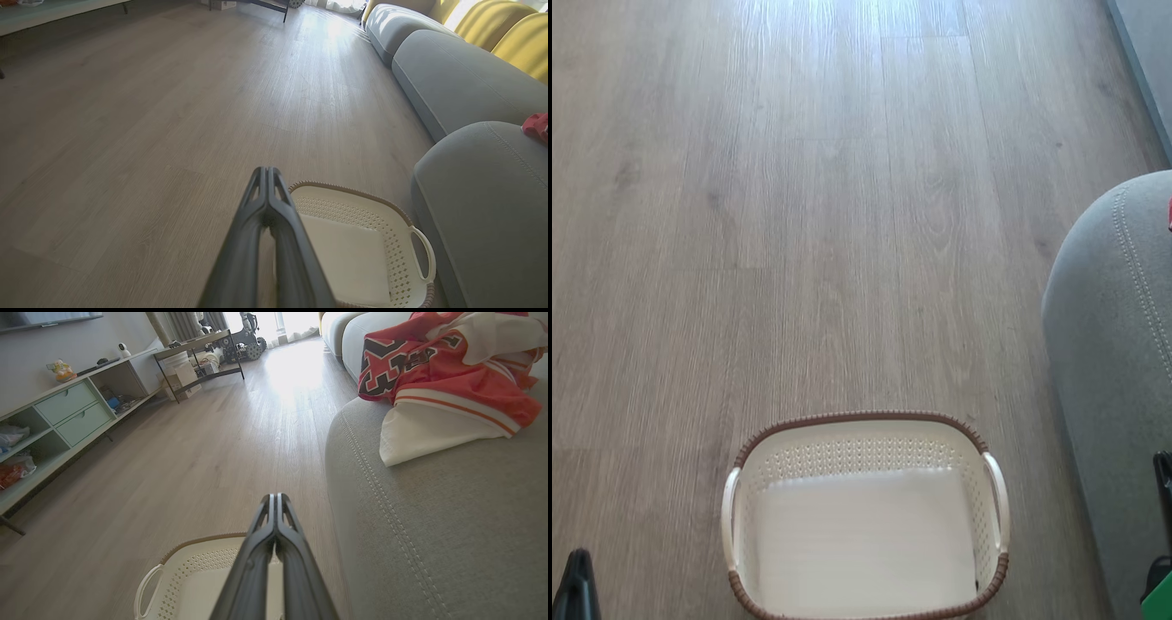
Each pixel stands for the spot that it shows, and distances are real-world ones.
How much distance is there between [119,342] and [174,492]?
2.323 metres

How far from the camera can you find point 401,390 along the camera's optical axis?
252 millimetres

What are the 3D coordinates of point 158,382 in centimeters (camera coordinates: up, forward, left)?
(87.0, 222.2, 120.4)

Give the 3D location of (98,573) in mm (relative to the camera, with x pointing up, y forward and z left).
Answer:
(-370, 716, 595)

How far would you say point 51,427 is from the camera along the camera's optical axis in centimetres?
127.0

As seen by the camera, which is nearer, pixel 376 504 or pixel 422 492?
pixel 422 492

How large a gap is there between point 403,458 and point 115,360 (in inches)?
100.33

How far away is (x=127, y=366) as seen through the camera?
1.921 meters

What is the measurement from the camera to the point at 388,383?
0.282 meters

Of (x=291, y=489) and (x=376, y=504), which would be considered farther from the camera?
(x=291, y=489)

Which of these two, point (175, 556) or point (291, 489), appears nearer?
point (175, 556)

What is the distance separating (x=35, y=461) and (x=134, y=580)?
4.573 ft

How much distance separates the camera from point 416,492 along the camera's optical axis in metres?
0.221

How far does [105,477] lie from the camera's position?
4.339 feet

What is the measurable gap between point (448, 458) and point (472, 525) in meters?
0.081

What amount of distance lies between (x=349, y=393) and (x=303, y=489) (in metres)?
0.853

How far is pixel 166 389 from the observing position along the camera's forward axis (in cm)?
230.4

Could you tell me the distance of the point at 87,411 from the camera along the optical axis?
150.6cm

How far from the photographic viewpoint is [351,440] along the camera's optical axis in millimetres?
355

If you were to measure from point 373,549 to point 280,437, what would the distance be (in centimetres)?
91.0

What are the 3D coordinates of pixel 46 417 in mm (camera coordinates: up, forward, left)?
(295, 1249, 1373)

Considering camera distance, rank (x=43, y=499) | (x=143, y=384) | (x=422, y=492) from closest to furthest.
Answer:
(x=422, y=492), (x=43, y=499), (x=143, y=384)

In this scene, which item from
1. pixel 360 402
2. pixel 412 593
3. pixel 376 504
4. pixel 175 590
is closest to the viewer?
pixel 412 593
